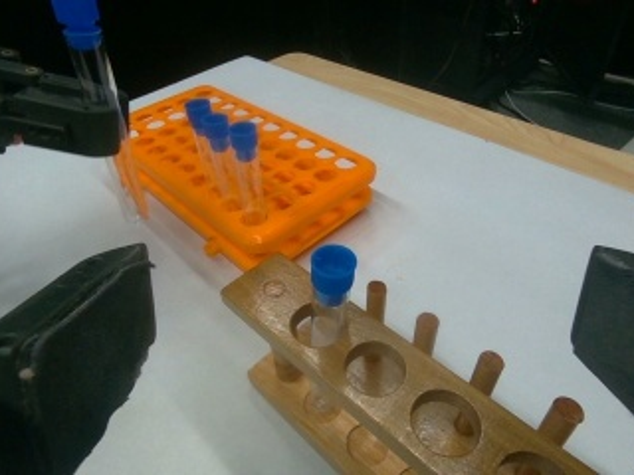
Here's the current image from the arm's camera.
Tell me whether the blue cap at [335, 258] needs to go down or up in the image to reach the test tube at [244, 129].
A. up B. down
A
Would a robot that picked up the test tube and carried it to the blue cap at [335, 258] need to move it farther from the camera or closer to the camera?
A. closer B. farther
A
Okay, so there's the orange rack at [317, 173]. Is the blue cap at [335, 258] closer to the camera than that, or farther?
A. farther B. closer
B
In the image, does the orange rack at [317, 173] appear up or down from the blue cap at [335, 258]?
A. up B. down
A
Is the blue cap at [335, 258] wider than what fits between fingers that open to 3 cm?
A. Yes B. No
B
